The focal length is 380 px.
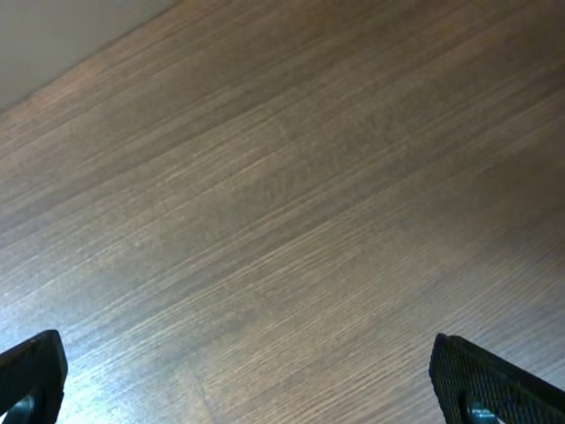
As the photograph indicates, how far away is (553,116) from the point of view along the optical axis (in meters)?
0.336

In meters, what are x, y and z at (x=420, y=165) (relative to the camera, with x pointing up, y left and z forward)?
(0.039, -0.116, 0.330)

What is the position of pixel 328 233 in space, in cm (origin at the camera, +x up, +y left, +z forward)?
(-1.8, -3.8, 32.0)

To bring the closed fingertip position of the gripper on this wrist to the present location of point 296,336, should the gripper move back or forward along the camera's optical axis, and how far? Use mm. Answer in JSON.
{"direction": "forward", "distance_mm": 209}

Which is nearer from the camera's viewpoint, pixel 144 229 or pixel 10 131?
pixel 144 229

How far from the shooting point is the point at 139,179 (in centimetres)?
33.4

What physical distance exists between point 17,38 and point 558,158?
0.455 metres

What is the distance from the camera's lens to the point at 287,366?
0.980 feet

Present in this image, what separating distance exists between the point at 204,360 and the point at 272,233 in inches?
4.56

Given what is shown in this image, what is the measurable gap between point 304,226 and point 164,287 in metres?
0.128

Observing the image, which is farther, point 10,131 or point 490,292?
point 10,131

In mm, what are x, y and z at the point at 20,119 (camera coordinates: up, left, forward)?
(89, 252, 349)

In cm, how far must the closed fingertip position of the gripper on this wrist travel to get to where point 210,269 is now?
22.8

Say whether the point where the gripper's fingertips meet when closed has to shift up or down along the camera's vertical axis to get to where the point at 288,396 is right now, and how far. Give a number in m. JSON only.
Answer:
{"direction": "down", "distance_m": 0.107}

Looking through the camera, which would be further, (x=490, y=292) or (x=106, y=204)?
(x=106, y=204)

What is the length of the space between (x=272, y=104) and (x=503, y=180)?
0.205m

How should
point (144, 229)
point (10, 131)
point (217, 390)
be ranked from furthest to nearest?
point (10, 131) > point (144, 229) > point (217, 390)

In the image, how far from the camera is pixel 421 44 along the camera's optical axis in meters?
0.355

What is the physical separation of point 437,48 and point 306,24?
0.122 meters

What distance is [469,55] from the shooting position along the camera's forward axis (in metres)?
0.351

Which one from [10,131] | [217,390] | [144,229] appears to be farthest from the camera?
[10,131]

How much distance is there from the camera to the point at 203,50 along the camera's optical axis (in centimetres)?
35.9

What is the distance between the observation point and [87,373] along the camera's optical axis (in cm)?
30.0

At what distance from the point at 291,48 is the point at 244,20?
5.6 cm

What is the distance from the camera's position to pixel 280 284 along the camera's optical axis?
31.2cm

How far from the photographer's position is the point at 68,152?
34.1cm

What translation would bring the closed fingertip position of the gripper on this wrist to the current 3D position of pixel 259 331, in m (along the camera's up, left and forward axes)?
(-0.061, 0.012, 0.210)
